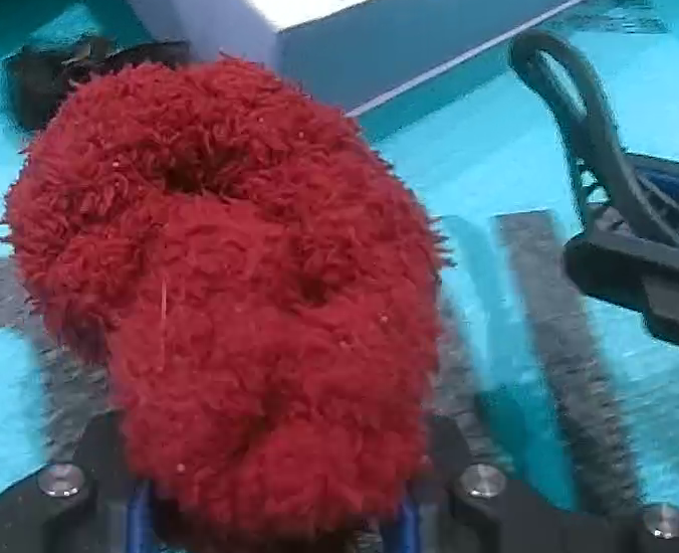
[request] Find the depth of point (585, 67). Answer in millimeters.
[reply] It's about 144 mm away.
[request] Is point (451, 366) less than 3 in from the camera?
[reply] No
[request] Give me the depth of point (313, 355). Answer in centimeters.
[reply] Its depth is about 8.1 cm.
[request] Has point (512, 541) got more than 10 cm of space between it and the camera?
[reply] No
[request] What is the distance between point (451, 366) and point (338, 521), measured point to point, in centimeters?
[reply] I get 10.7 cm.
